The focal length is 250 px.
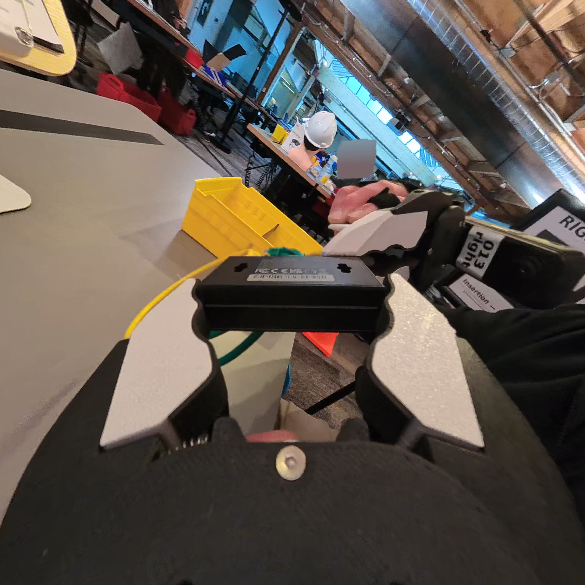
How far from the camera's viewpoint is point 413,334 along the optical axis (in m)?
0.085

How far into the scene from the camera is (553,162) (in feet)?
10.743

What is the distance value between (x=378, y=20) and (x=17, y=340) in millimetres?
4961

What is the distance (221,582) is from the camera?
0.118 ft

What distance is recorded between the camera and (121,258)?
0.347 metres

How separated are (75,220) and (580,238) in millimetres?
907

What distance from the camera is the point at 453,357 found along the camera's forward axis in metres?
0.076

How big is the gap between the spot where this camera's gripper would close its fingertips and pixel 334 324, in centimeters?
4.2

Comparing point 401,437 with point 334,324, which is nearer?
point 401,437

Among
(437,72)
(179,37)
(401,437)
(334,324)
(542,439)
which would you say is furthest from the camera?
(437,72)

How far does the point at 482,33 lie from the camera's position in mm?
2777

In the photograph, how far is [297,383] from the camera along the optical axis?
55.68 inches

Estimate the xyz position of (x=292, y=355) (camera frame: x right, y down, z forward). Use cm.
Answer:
(-0.1, 39.9, 154.9)

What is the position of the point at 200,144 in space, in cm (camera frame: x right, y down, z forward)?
(-125.6, -202.0, 334.4)

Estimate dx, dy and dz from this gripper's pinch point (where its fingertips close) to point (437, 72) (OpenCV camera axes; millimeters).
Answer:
(1959, -2977, 3183)

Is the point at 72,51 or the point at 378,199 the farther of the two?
the point at 72,51

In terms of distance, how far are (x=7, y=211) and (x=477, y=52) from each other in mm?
4370

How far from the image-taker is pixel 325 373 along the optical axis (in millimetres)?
1642

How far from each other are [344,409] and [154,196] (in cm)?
148.1

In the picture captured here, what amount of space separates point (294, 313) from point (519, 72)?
4.661 m

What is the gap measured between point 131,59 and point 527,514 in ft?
13.285

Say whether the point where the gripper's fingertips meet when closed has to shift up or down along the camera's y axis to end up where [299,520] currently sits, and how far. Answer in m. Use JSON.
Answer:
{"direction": "down", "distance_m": 0.049}

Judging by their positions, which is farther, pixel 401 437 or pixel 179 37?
pixel 179 37

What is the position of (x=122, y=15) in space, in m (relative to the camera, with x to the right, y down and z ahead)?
(-1.171, -1.913, 1.692)

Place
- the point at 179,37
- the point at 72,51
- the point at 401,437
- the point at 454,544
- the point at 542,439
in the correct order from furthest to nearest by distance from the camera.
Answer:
the point at 179,37, the point at 72,51, the point at 542,439, the point at 401,437, the point at 454,544

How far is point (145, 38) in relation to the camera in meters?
2.523

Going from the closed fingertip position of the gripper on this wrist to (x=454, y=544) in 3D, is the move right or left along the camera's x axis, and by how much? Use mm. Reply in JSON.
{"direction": "right", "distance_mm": 26}
